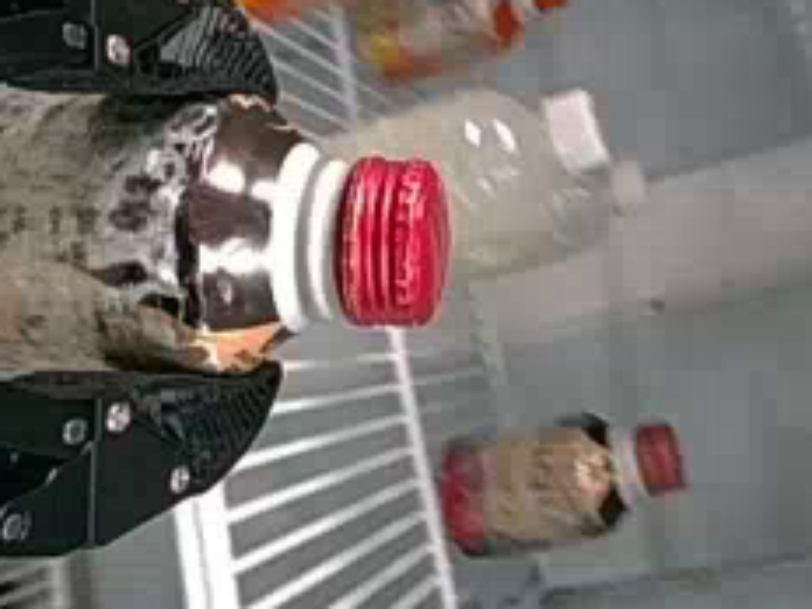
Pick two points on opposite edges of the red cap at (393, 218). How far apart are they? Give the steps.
Physical size ≈ 3.6 cm
Opposite edges: (393, 162), (393, 323)
Apparent size = 323 − 162 = 161 px
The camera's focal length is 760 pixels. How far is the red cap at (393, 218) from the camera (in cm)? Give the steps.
Depth = focal length × physical size ÷ apparent size = 760 × 3.6 ÷ 161 = 17.0 cm
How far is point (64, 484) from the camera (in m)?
0.11
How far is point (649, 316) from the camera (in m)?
0.58
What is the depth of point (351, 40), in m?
0.47
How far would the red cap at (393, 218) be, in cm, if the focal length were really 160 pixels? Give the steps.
Depth = focal length × physical size ÷ apparent size = 160 × 3.6 ÷ 161 = 3.6 cm
